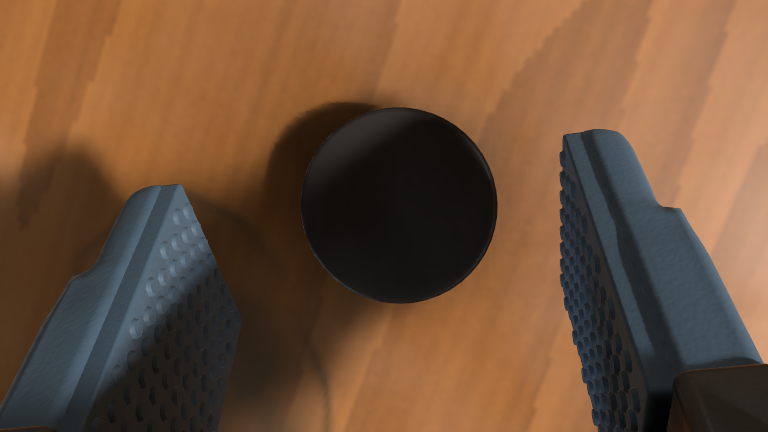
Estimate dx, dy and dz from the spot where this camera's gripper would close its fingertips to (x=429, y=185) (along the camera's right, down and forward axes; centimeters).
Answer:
(1.0, -1.1, 1.9)

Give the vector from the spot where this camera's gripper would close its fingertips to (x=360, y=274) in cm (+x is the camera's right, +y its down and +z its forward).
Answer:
(-0.5, 0.9, 2.3)

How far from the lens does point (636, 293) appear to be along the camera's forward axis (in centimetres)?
8.6

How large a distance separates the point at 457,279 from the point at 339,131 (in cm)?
4.2

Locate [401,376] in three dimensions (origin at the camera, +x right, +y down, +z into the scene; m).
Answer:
(0.004, 0.040, 0.173)

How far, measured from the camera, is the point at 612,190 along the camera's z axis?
10.1cm

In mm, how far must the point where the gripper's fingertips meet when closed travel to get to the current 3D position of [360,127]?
30

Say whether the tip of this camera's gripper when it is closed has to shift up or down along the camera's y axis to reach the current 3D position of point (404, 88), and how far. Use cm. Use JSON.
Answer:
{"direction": "up", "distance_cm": 3.5}

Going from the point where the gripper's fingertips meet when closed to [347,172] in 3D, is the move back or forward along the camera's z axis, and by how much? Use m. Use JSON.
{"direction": "forward", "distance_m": 0.020}

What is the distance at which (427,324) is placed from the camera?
17.0 cm

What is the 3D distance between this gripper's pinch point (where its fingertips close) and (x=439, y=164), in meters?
0.027

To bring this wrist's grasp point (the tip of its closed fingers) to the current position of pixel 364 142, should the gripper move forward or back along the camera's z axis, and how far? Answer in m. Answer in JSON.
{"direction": "forward", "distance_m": 0.019}

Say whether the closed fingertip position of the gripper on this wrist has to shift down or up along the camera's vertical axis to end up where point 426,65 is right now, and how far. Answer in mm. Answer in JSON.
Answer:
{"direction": "up", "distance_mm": 40}

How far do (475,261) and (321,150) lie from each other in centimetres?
4.2

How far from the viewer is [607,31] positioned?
0.158 m

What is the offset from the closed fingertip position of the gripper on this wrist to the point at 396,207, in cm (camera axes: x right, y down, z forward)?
(0.3, -0.6, 2.0)

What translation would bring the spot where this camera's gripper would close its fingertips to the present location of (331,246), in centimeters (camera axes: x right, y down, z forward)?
(-1.2, 0.3, 2.3)

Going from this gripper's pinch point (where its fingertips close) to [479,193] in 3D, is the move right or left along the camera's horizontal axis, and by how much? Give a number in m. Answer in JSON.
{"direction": "right", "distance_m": 0.021}

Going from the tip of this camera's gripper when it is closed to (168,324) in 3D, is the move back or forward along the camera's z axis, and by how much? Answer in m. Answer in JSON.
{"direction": "back", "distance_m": 0.021}

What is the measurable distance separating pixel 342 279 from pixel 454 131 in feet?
0.136
